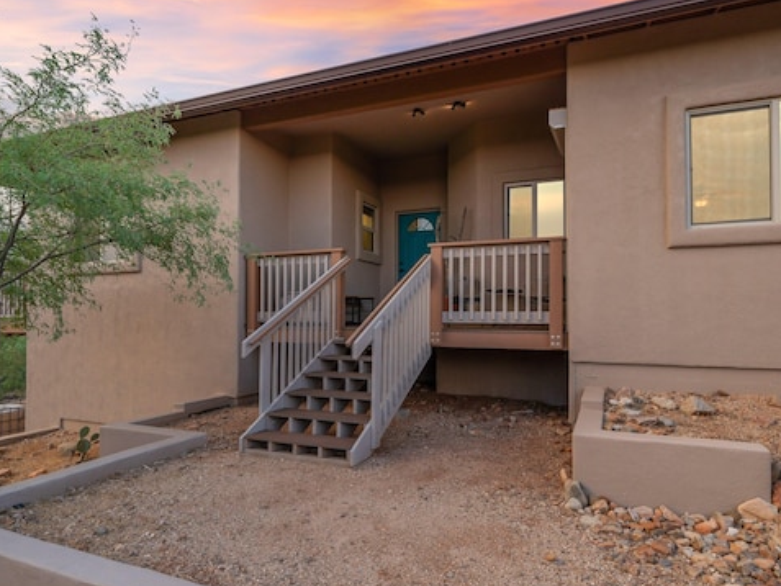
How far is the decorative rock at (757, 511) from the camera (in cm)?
302.9
